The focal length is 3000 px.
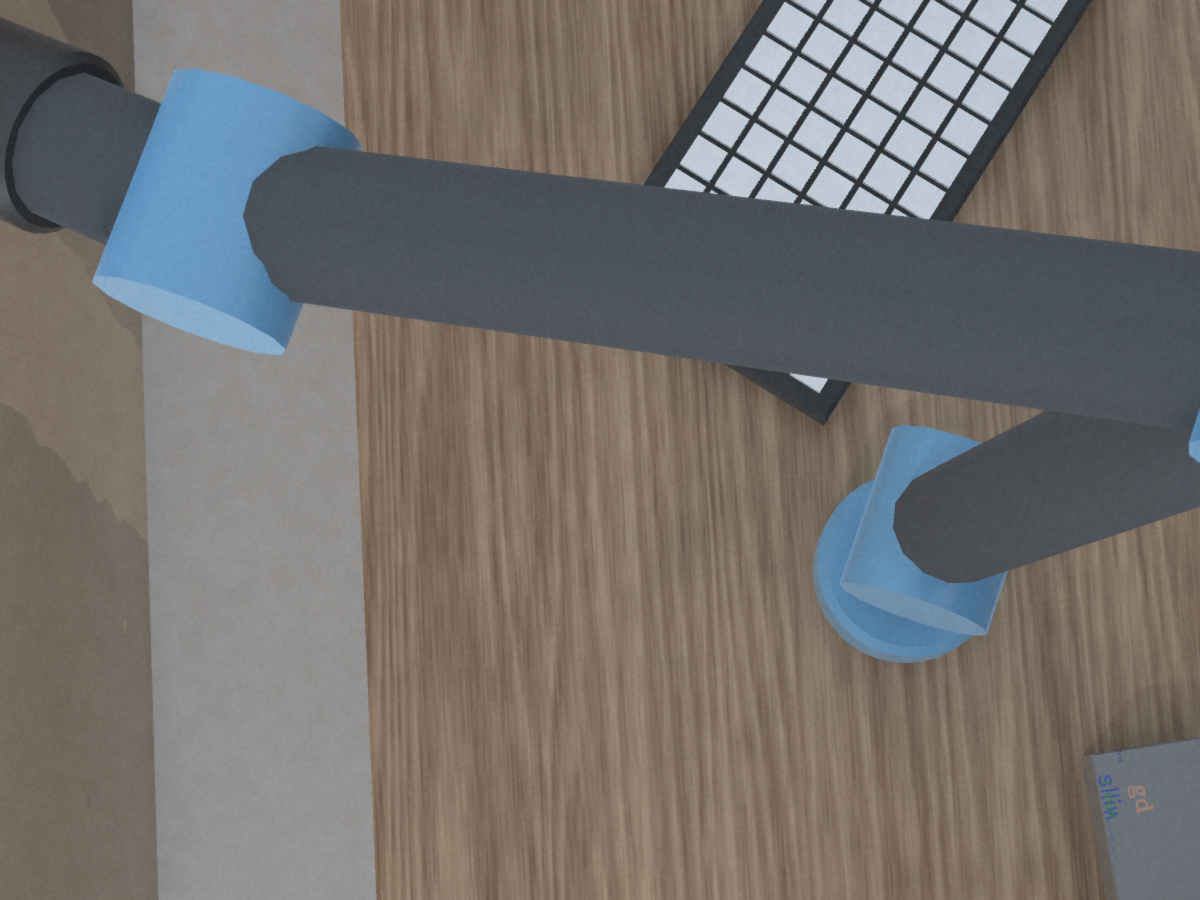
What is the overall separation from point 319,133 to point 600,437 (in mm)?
486

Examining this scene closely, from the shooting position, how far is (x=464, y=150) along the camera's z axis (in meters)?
1.405

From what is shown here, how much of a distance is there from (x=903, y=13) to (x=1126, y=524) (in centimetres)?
48.1

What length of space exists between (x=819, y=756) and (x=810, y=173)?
0.268 meters

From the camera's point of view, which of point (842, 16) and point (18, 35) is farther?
point (842, 16)

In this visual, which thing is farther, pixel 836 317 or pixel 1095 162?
pixel 1095 162

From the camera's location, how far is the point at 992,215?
1.401m

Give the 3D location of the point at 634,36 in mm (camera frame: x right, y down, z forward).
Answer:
(16, -195, 1415)

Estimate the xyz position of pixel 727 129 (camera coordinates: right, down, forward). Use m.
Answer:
(0.059, -0.148, 1.390)

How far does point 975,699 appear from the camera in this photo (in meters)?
1.364

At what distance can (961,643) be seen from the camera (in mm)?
1351

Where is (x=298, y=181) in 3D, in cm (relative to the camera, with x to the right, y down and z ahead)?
(-9.0, -8.0, 89.7)

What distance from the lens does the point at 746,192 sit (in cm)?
138.5

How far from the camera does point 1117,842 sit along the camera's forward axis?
1325mm

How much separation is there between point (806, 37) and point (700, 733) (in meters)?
0.327

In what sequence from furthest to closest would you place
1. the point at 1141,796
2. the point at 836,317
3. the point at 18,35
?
the point at 1141,796
the point at 18,35
the point at 836,317

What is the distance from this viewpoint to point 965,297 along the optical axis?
2.659 ft

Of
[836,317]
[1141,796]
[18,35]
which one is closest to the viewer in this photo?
[836,317]

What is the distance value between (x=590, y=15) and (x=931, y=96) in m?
0.165

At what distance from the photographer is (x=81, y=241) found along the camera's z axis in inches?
77.63

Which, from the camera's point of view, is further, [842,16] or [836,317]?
[842,16]

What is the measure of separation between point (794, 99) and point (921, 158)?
6.5 cm

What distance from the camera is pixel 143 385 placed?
2.240 metres
